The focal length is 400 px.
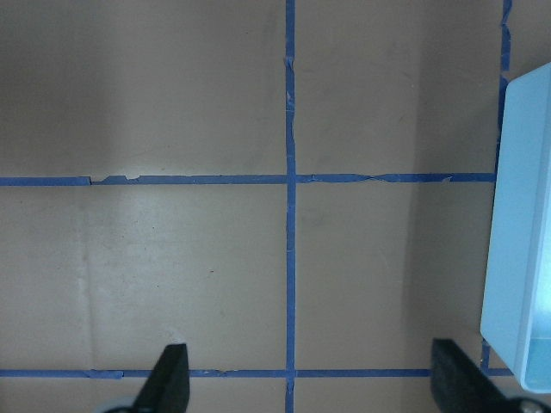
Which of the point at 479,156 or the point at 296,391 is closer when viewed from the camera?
the point at 479,156

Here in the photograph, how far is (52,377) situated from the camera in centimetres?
49.4

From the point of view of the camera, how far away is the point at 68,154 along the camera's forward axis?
0.46 metres

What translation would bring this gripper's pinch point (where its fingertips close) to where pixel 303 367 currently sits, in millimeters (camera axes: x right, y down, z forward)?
(20, 139, 328)

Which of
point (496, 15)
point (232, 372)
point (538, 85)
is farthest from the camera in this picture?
point (232, 372)

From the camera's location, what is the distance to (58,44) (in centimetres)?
43.7

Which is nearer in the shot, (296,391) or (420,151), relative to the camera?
(420,151)

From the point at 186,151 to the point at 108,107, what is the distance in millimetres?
99

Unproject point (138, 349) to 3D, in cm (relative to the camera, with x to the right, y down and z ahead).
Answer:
(-17.0, 17.5, 48.8)

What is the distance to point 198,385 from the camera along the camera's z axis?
1.618ft

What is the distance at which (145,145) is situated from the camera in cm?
45.2

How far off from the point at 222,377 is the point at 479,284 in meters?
0.33

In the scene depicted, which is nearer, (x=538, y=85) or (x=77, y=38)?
(x=538, y=85)

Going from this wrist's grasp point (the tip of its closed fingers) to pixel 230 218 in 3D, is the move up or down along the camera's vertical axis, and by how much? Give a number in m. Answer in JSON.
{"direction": "up", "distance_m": 0.044}

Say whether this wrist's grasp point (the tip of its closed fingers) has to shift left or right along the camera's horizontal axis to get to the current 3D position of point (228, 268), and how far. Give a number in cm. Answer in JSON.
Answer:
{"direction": "left", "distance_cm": 6.9}

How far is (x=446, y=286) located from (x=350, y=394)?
176 millimetres

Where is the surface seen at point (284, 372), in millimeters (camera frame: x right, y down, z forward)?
(9, 204, 490)

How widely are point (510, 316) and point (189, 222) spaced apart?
1.167ft

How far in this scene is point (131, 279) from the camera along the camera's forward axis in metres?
0.47

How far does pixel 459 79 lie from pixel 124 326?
1.575 ft

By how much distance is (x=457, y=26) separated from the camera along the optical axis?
0.43 metres

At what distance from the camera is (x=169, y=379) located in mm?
123

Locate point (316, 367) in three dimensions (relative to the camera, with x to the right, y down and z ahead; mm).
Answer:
(48, 197, 488)

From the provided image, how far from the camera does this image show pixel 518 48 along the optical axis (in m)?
0.43

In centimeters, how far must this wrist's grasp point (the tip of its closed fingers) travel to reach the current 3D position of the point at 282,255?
30.9

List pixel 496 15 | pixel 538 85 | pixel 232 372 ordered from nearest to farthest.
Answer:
pixel 538 85 → pixel 496 15 → pixel 232 372

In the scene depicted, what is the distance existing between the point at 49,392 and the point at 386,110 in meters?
0.53
